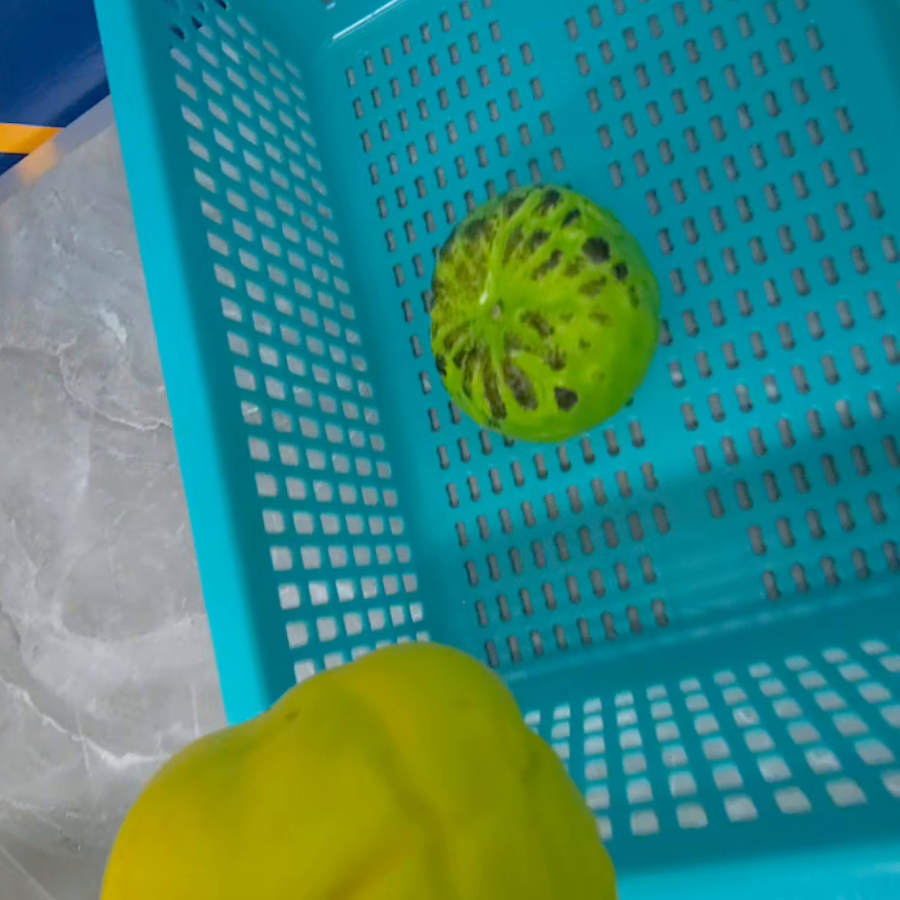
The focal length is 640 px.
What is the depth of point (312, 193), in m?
0.257
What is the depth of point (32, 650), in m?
0.334
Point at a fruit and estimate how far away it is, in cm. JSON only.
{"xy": [546, 284], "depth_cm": 17.9}
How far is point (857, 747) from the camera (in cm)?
15.1
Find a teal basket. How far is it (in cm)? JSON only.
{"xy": [896, 618], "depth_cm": 19.9}
